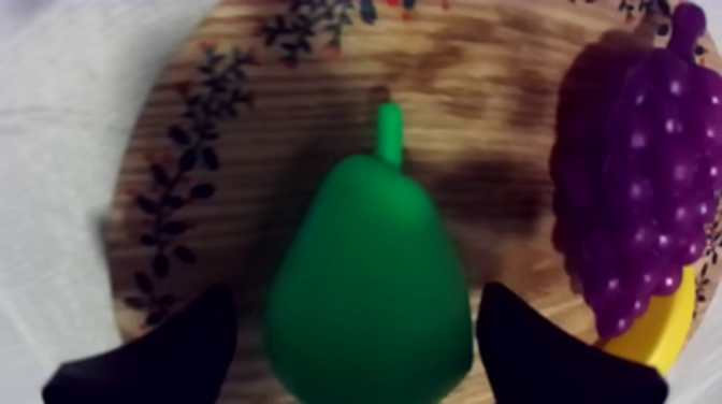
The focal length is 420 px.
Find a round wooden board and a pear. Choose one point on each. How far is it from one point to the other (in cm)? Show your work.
Round wooden board: at (269, 91), depth ≈ 11.4 cm
Pear: at (370, 344), depth ≈ 10.0 cm
Difference across the image ≈ 7.3 cm
Depth difference = 11.4 - 10.0 = 1.4 cm
Straight-line distance = √(difference across the image² + depth difference²) = √(7.3² + 1.4²) = 7.4 cm
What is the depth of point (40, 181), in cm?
11.0
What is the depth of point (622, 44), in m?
0.126
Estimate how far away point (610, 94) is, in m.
0.114
